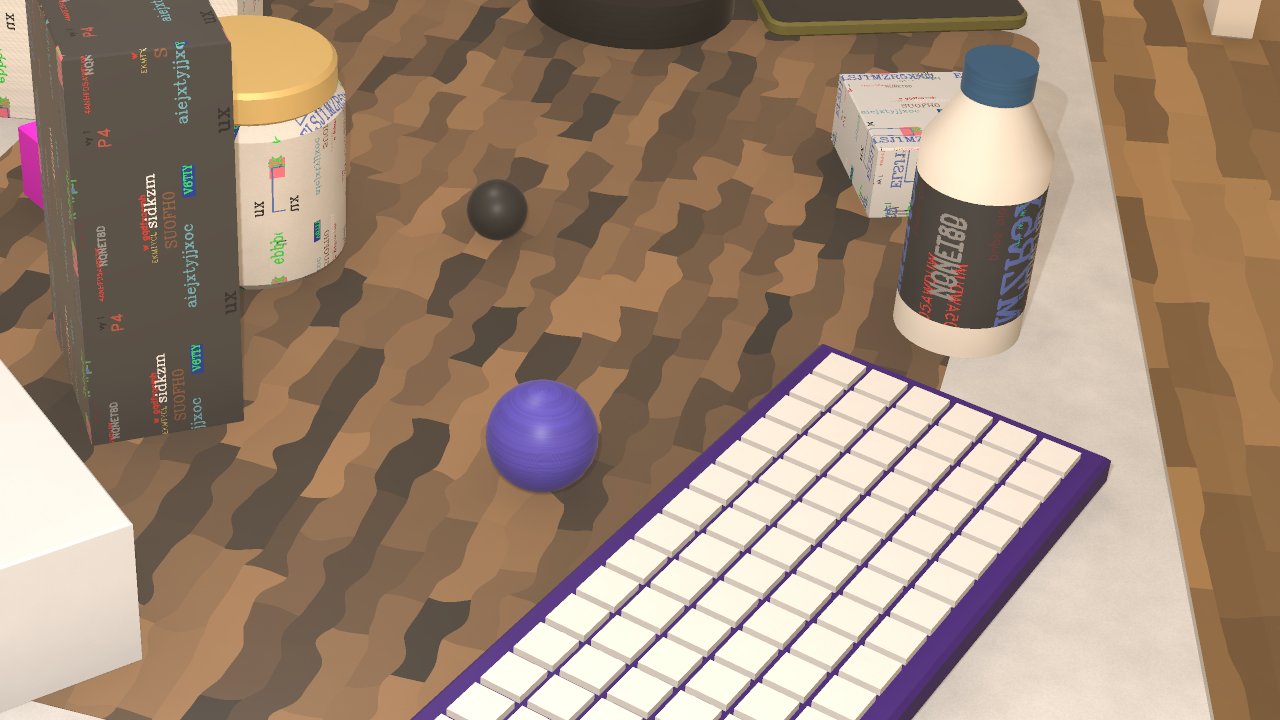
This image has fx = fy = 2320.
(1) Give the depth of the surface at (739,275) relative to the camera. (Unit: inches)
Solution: Around 40.2 inches
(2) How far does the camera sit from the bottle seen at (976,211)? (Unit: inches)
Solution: Around 37.0 inches
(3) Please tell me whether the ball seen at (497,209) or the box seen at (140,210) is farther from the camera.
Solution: The ball
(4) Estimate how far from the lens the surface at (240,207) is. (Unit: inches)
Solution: Around 37.6 inches
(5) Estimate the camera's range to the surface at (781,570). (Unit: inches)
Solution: Around 32.6 inches
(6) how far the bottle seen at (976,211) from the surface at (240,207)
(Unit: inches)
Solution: Around 11.9 inches
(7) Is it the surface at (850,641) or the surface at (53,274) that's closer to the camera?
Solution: The surface at (850,641)
